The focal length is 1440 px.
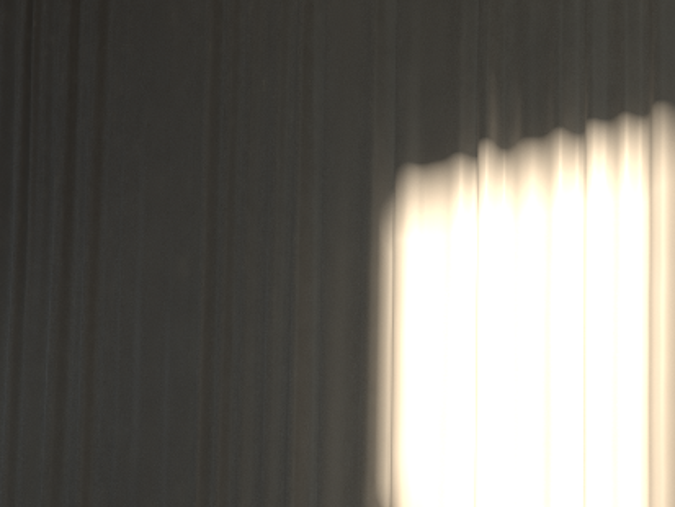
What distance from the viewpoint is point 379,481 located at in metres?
8.74

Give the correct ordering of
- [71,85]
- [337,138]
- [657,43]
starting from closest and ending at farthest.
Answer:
[657,43] → [337,138] → [71,85]

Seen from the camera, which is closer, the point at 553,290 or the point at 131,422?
the point at 553,290

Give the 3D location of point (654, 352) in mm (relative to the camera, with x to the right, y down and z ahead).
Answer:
(1653, 530, 7833)

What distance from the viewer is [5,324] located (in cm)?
1117

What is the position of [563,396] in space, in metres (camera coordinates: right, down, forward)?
(1.24, 0.79, 8.13)

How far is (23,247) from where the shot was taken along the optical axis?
1114 cm

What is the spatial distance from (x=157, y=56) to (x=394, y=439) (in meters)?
3.54

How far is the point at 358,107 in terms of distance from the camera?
9467mm

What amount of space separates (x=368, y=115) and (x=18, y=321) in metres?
3.33

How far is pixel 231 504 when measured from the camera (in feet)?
30.8

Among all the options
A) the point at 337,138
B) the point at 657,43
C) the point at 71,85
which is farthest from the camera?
the point at 71,85

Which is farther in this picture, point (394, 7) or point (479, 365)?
point (394, 7)

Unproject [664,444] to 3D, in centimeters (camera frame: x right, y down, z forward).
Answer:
(170, 99, 768)

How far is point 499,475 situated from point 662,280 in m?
1.37

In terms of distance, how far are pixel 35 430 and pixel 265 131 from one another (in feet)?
9.24

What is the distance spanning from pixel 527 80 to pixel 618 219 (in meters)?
1.06

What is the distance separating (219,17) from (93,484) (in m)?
3.32

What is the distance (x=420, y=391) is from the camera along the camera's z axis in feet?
28.5

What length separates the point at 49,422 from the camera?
1047 centimetres

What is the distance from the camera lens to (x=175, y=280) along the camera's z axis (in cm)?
1006

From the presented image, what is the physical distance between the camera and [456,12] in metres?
9.14

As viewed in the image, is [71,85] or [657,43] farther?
[71,85]
